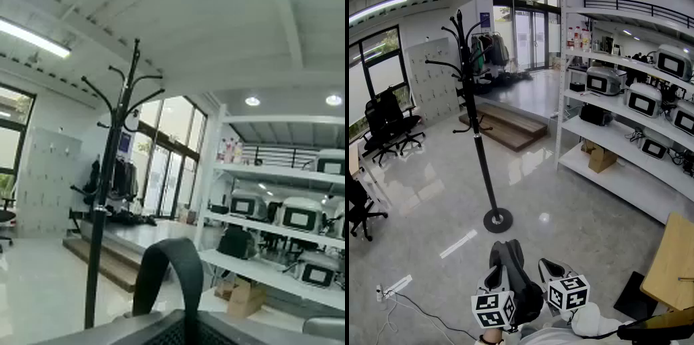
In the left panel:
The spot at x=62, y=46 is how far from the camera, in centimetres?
Looks like 205.3 cm.
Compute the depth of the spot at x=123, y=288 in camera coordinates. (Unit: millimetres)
The spot at x=123, y=288 sits about 1916 mm away.
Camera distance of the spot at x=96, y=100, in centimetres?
422.7 cm or so.
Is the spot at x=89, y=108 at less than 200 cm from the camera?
No
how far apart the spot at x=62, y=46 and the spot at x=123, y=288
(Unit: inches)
Straight line: 111.1 in.
